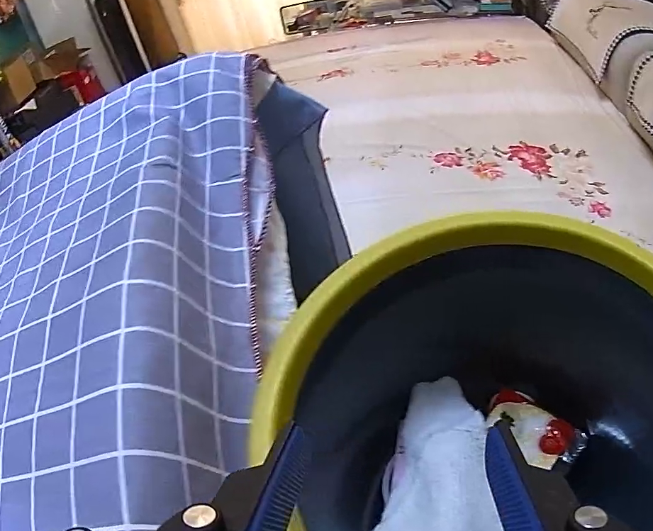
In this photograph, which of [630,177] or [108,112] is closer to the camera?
[108,112]

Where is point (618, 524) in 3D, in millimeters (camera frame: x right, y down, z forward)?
(54, 48, 57)

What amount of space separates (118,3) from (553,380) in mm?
2412

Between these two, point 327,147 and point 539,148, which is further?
point 327,147

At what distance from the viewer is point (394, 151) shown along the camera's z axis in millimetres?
1113

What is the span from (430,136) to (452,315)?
98.5 centimetres

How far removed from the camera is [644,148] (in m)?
0.929

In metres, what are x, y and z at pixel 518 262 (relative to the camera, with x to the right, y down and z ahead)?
(0.104, -0.003, 0.221)

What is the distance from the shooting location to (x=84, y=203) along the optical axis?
0.256 m

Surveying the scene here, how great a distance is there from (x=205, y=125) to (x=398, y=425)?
0.842 feet

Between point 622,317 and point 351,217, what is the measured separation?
0.783 metres

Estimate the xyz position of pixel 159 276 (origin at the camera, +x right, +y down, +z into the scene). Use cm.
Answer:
(-7.9, 0.3, 19.5)

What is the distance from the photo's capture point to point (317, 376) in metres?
0.209

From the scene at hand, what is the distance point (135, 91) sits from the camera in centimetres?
32.0

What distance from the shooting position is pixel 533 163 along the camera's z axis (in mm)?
968

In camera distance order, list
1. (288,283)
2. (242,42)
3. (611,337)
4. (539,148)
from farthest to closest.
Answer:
(242,42)
(539,148)
(288,283)
(611,337)

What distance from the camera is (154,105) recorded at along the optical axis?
307mm

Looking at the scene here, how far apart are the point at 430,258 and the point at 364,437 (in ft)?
0.416

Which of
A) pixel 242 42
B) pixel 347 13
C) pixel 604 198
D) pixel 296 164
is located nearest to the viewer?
pixel 296 164

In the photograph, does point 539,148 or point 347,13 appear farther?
point 347,13

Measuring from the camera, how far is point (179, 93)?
1.019 ft

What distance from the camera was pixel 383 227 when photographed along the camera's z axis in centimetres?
91.4

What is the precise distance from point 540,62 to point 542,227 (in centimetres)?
154.0
